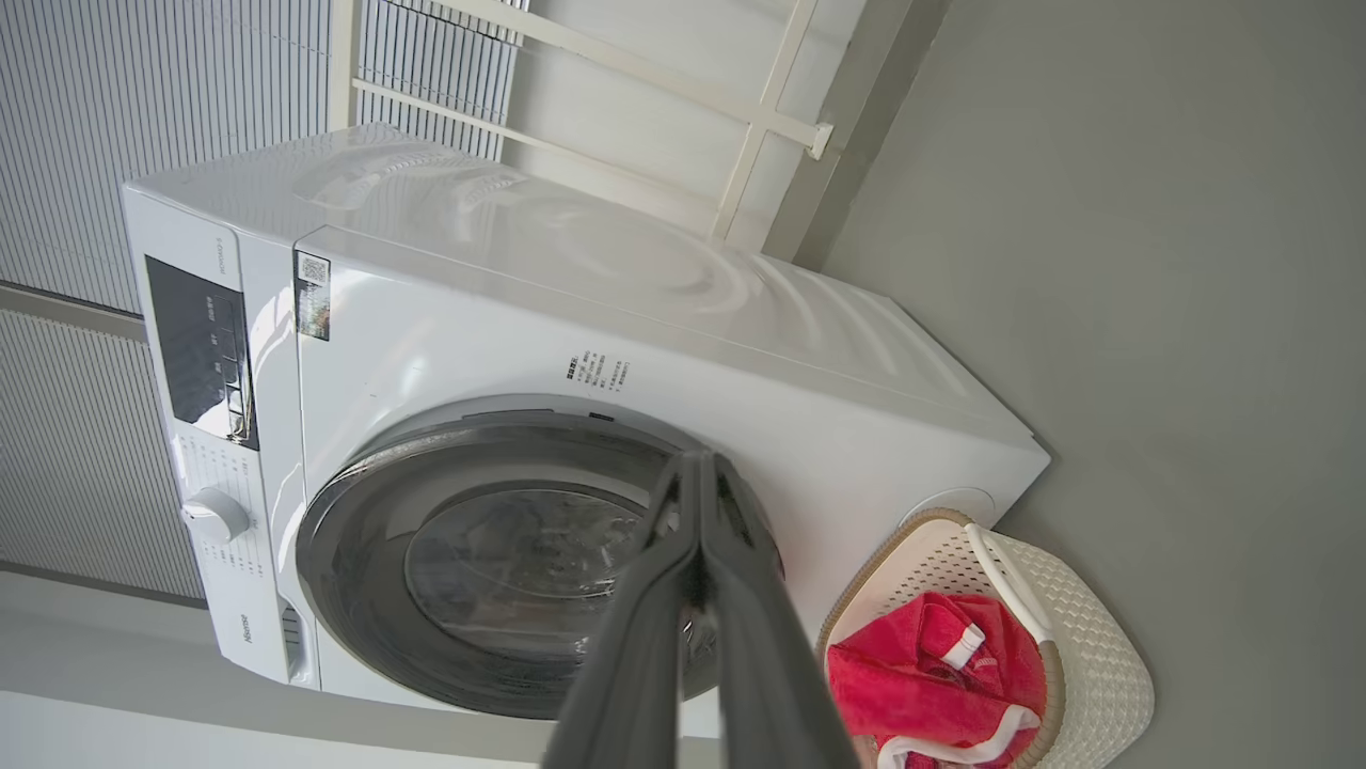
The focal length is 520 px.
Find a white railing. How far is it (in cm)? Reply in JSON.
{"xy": [761, 115], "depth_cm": 112.5}
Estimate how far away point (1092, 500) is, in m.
0.479
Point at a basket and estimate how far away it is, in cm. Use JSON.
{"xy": [946, 556], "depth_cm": 53.3}
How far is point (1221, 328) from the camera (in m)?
0.406
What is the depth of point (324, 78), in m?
1.108
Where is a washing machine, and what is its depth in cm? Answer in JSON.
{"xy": [453, 343], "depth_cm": 41.4}
